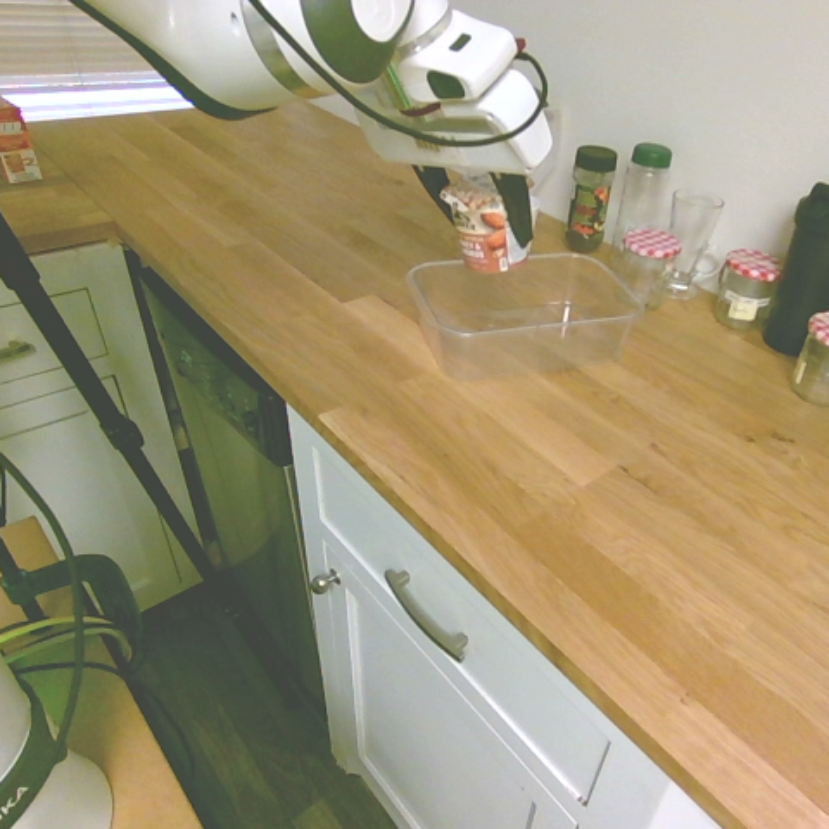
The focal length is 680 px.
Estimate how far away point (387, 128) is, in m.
0.638
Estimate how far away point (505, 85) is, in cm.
53.7
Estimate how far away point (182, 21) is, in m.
0.442
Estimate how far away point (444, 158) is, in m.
0.627
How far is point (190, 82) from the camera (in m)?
0.469
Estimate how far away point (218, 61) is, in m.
0.454
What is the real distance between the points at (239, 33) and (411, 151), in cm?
22.2
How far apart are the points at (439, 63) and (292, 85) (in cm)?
12.0
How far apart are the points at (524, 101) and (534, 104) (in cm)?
1.2
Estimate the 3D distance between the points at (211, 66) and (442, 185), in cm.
26.0
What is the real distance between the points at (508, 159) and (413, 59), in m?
0.108
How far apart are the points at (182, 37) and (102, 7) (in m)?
0.048
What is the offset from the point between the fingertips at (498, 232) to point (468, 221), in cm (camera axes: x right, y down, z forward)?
-3.2, -1.5, 1.4
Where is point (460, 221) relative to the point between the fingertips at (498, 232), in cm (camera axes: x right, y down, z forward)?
-4.0, -1.2, 0.4
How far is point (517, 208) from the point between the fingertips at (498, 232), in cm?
6.9
